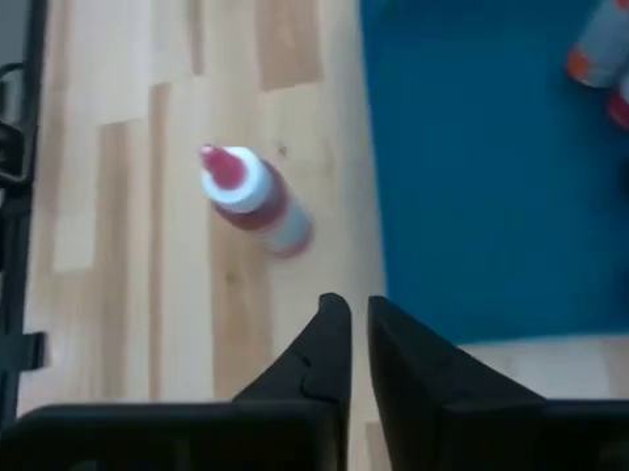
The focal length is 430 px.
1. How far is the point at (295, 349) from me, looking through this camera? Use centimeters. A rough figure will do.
I'd estimate 7 centimeters.
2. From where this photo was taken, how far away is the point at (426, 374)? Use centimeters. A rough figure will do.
I'd say 7 centimeters.
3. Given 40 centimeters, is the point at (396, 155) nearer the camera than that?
Yes
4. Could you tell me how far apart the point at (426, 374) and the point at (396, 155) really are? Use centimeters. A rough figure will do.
Straight line: 23 centimeters.
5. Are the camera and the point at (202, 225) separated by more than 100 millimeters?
Yes
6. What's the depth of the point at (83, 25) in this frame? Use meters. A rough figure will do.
The point at (83, 25) sits about 0.36 meters away.
